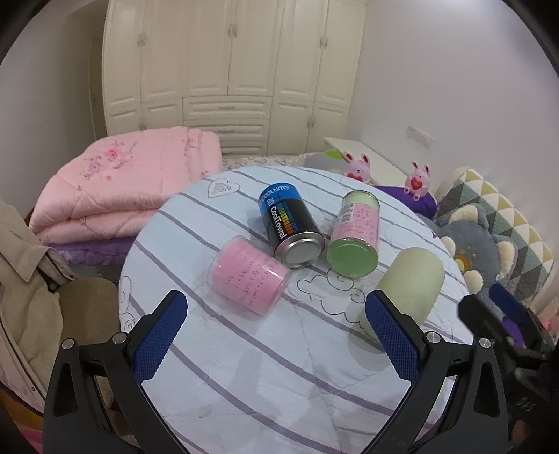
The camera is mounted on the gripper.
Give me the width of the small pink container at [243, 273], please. roughly 6.9 cm
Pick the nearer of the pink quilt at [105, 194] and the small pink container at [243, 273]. the small pink container
